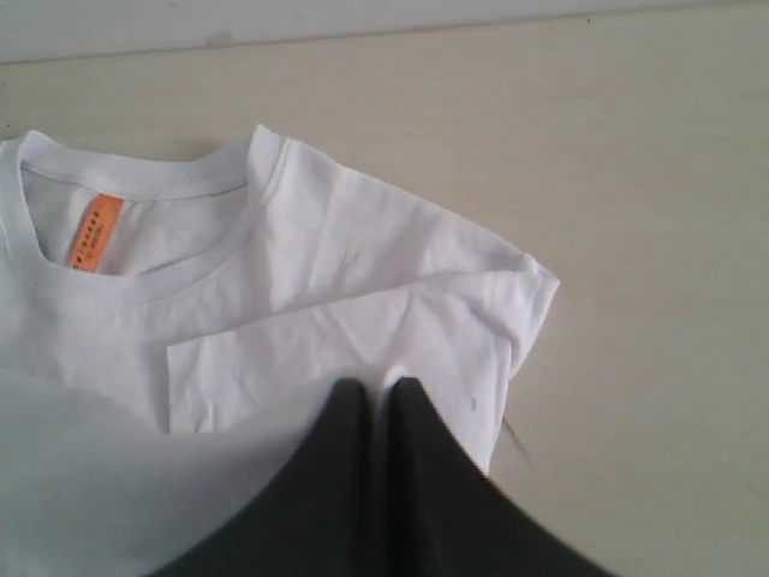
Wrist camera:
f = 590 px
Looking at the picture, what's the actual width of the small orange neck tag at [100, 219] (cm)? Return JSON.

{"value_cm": 1.8}

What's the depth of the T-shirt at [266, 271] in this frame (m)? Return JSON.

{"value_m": 0.299}

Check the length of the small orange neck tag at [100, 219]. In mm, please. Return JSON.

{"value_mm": 46}

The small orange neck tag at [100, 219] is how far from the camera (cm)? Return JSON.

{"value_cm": 34.2}

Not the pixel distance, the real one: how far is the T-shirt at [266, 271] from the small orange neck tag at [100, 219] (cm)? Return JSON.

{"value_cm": 11.5}

